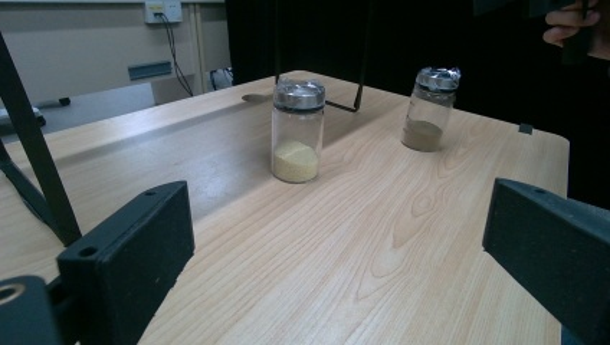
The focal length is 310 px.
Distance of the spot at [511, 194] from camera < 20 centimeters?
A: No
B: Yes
B

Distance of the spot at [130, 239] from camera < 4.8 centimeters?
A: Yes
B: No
B

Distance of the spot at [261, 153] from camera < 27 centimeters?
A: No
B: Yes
A

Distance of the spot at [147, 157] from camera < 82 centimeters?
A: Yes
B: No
A

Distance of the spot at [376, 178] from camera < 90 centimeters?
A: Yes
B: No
A

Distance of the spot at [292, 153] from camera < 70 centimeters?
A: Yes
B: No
A

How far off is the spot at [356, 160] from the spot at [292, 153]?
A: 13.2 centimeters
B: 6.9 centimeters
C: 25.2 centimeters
A

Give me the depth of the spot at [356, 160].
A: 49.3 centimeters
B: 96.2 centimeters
A

